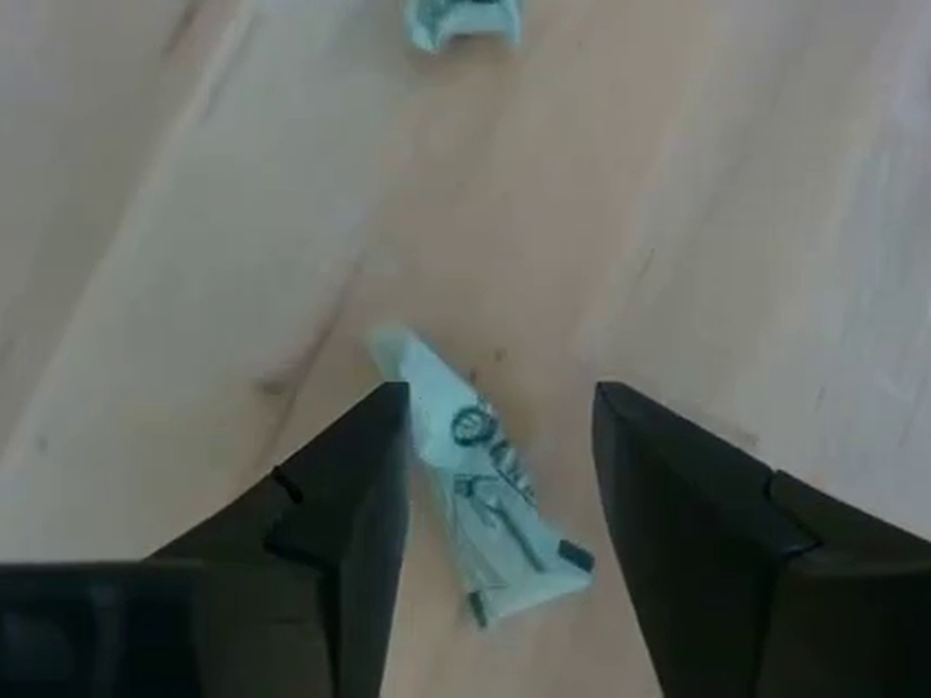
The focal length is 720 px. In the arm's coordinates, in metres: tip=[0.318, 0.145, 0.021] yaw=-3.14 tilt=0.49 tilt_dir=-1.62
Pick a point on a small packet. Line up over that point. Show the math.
Small packet: at (525, 565)
Going straight down, the gripper lands at: (500, 416)
Error right in the picture ≈ 0.004 m
Error up in the picture ≈ -0.027 m
Picture right, in the arm's axes = (cos(yaw), sin(yaw)) = (cos(-3.14), sin(-3.14)) = (-1.000, -0.002)
Picture up, in the arm's axes = (-sin(yaw), cos(yaw)) = (0.002, -1.000)
Move = error right × picture right + error up × picture up = 0.004 × (-1.000, -0.002) + (-0.027) × (0.002, -1.000) = (-0.004, 0.027) m
Target = tip + move = (0.318, 0.145) + (-0.004, 0.027) = (0.314, 0.172) m
Length of the move = √((-0.004)² + 0.027²) = 0.027 m
Already lined up (within 0.02 m)? 0.027 ≥ 0.02, so no
